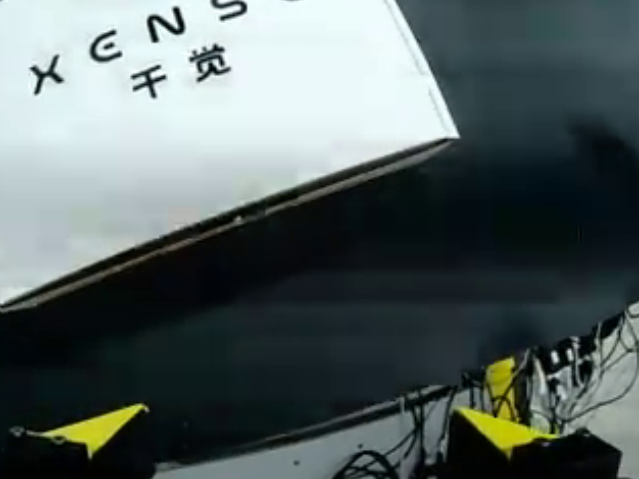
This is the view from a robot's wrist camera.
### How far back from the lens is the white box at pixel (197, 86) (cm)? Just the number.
15.0

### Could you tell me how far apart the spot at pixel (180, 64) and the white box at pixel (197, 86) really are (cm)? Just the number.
1.2

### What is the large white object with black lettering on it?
a white box

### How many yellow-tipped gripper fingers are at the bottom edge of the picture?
Two

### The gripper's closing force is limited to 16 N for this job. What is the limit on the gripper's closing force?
16 N

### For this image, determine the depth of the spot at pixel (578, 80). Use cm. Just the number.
23.0

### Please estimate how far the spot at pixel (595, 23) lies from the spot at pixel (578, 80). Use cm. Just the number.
6.7

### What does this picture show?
A gripper with yellow fingertips is over a dark tabletop holding a white object with black lettering, with a tangle of cables off to one side.

